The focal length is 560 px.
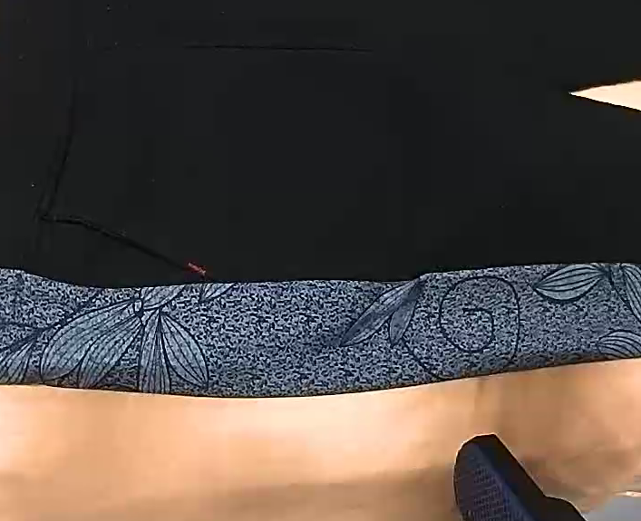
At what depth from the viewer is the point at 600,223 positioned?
0.30m

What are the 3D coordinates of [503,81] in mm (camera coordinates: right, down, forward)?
(114, -106, 316)

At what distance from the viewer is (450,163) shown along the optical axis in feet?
0.95

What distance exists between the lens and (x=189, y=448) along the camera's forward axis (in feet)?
0.77

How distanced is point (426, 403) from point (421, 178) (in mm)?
110

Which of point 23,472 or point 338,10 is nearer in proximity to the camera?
point 23,472

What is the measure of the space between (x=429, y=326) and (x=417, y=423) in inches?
1.79

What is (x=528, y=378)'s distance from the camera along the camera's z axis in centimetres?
27.2

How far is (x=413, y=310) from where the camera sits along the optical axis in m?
0.26

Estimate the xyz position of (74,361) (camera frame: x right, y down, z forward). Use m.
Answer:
(-0.105, 0.044, 0.225)

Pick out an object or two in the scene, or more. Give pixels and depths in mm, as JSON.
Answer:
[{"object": "peach sheet", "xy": [213, 474], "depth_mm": 237}]

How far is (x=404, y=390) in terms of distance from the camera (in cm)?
25.7

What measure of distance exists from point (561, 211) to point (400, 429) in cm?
14.8

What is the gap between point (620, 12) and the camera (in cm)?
36.5

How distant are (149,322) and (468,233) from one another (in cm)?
16.0

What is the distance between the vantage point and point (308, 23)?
0.969 ft
